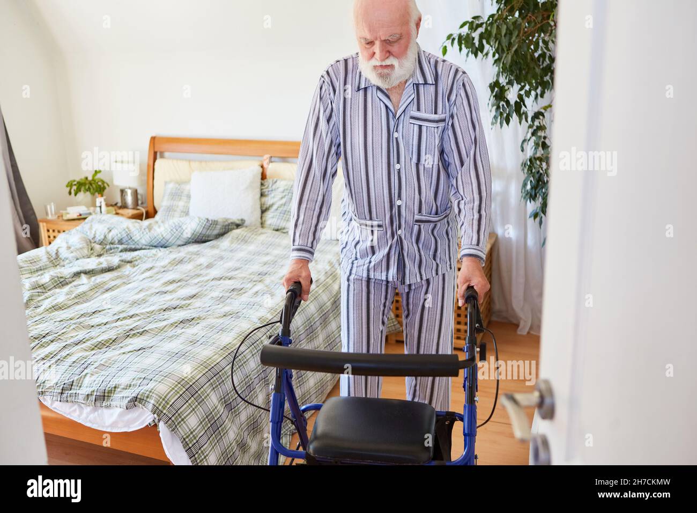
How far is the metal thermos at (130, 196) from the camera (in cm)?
422.3
